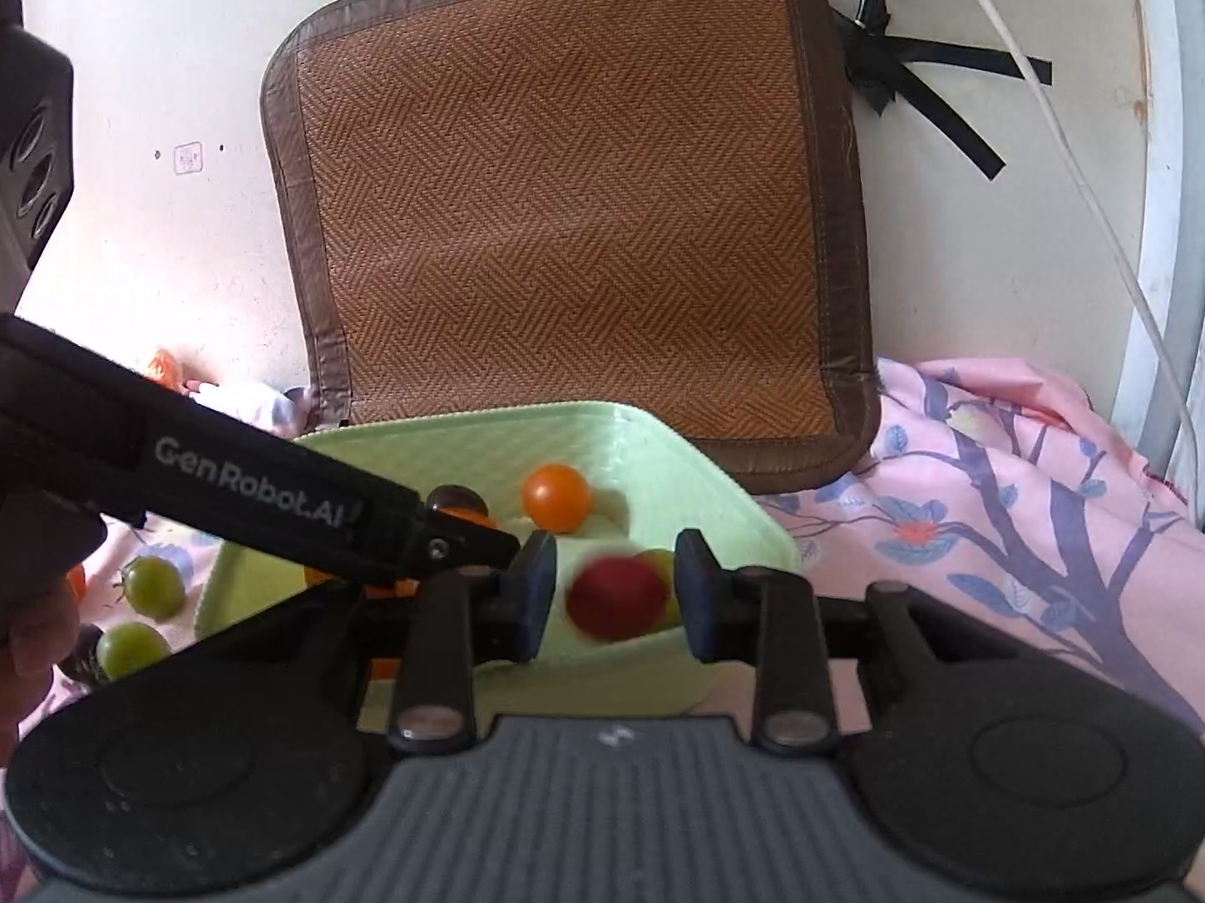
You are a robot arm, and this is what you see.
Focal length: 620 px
1. Suppose I flip the picture like a mirror. Where does the green fruit at [152, 584] land relative to the red tomato at [554, 494]: right or left?
right
2. If the green fruit at [152, 584] and the red tomato at [554, 494] traded places in a tray, with the green fruit at [152, 584] moving to where the red tomato at [554, 494] is, which way in the image would the green fruit at [152, 584] move, right or left?
right
